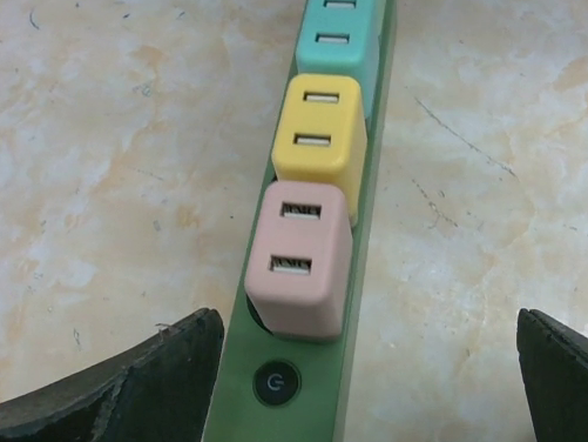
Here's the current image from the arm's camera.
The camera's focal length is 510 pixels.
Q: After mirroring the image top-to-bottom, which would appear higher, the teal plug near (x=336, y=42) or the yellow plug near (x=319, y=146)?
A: The yellow plug
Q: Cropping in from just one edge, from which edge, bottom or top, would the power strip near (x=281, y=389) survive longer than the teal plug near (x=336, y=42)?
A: Top
